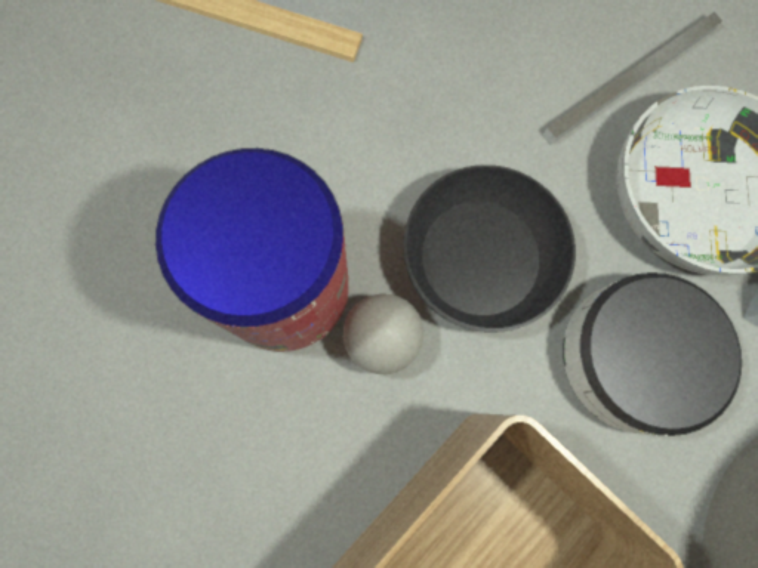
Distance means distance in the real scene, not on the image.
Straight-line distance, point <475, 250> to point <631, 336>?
About 95 mm
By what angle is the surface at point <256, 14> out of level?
About 0 deg
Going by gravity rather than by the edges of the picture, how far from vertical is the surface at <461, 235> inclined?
About 90 deg
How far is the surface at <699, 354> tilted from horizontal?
About 0 deg
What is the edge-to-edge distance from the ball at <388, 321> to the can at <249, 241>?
About 5 mm
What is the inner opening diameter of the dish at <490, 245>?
About 90 mm
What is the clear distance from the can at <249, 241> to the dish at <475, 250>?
About 31 mm
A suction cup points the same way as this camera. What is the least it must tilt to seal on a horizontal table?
About 12 deg
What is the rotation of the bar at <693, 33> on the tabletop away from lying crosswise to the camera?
About 36 deg
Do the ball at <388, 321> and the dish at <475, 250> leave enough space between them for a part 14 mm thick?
No
